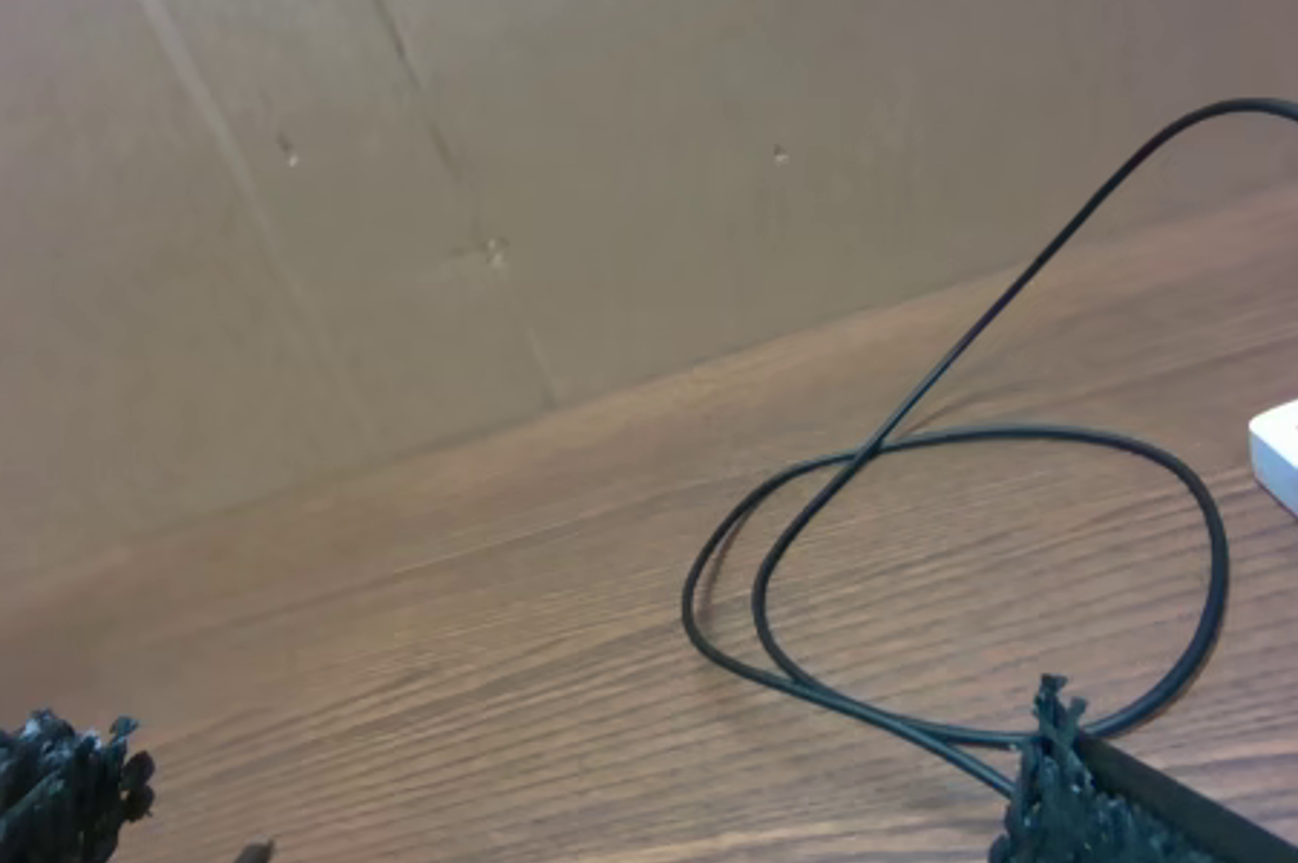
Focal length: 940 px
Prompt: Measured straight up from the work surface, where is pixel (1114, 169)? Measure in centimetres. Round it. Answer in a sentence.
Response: Its height is 4cm.

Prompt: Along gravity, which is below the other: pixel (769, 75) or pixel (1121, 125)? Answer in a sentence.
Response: It's pixel (1121, 125).

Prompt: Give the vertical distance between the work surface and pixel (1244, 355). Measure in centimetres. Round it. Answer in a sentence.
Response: Its height is 0cm.

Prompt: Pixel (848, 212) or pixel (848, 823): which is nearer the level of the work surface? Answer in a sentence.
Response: Pixel (848, 823) is lower.

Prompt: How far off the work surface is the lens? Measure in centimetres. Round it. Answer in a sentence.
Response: The camera is at 25cm.

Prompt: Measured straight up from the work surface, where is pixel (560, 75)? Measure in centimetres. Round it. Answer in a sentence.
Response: It's 20cm up.

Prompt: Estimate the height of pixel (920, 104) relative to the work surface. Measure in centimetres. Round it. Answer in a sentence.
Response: It's 11cm up.

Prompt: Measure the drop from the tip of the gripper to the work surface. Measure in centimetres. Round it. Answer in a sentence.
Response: The drop is 18cm.

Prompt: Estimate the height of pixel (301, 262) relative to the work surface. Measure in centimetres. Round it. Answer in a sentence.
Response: It's 16cm up.

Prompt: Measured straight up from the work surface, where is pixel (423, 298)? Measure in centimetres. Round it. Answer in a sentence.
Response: Its height is 11cm.

